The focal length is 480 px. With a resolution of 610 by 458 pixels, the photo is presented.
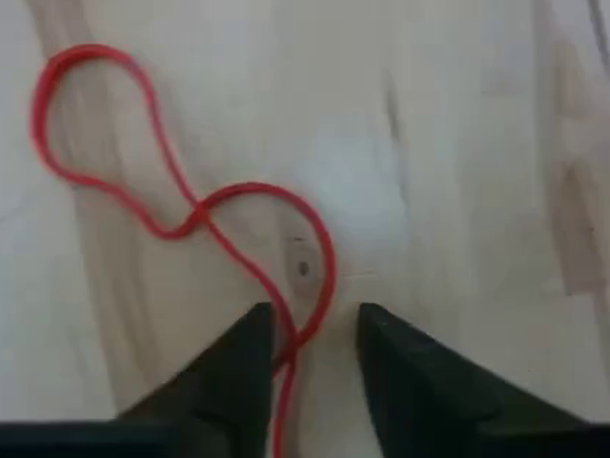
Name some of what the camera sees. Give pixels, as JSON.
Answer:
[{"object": "red rubber band", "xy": [186, 207]}]

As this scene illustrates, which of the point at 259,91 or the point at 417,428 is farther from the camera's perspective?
the point at 259,91

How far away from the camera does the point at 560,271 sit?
0.110m

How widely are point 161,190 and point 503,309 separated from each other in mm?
79

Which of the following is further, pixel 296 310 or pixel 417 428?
pixel 296 310

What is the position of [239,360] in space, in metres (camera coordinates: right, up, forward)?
(-0.010, -0.021, 0.074)

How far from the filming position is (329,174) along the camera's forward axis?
103 mm

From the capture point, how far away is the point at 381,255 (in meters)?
0.104

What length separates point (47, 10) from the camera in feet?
0.311

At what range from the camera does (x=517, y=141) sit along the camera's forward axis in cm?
10.8

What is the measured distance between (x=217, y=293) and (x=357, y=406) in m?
0.039

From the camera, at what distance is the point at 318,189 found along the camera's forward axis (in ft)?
0.335

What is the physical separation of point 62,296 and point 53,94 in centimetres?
4.2

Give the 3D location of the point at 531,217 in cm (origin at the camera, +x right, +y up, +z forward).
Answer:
(5.0, 0.3, 10.9)

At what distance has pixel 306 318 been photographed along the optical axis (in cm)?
10.1

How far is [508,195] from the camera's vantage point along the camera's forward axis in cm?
10.8

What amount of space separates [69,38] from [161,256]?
49 mm
